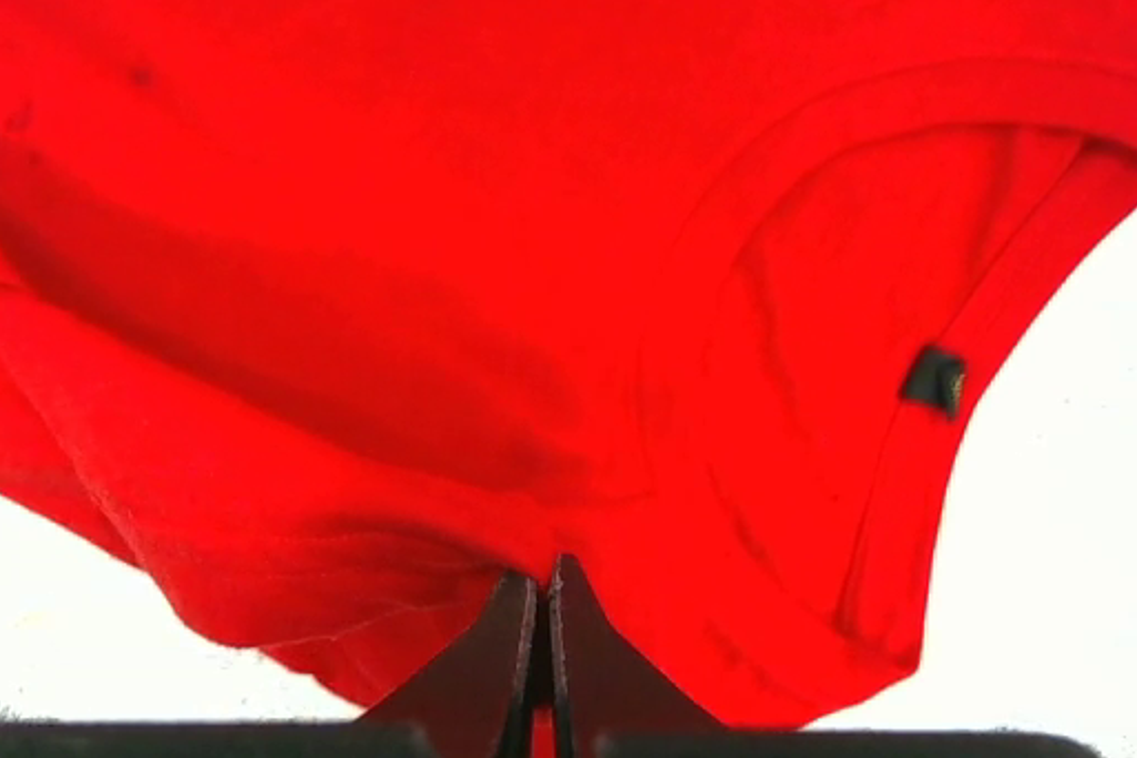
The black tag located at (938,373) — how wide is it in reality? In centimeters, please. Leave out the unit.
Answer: 1.4
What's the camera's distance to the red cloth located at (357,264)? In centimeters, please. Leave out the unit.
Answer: 22.0
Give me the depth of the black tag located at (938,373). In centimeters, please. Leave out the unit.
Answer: 22.8
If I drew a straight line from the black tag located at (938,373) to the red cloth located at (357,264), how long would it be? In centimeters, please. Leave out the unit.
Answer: 15.3
